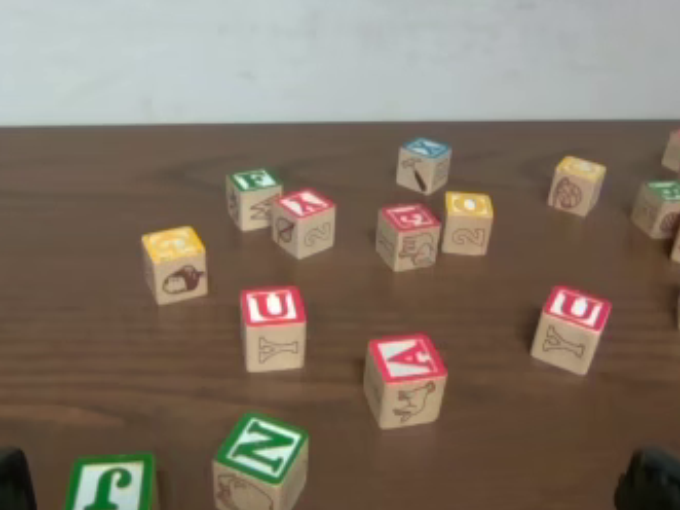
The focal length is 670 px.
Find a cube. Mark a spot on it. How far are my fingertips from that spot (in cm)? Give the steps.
Where the fingertips would meet: pixel (314, 486), depth ≈ 9.5 cm
Cube: pixel (405, 375), depth ≈ 29.9 cm
Forward = object depth - fingertip depth = 29.9 - 9.5 = 20.4 cm
Right of the fingertips ≈ 3.9 cm
Down from the fingertips ≈ 2.2 cm
Distance = sqrt(forward^2 + right^2 + down^2) = sqrt(20.4^2 + 3.9^2 + 2.2^2) = 20.9 cm
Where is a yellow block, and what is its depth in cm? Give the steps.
Position in the image: (173, 245)
Edge pixels: (146, 249), (198, 239)
Size in pixels = sqrt((198 - 146)^2 + (249 - 239)^2) = 53 px
Actual size ≈ 3.0 cm
Depth = focal length * actual size / size in pixels = 670 * 3.0 / 53 = 37.9 cm
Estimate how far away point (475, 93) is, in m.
0.625
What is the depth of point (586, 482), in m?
0.292
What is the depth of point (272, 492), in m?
0.251
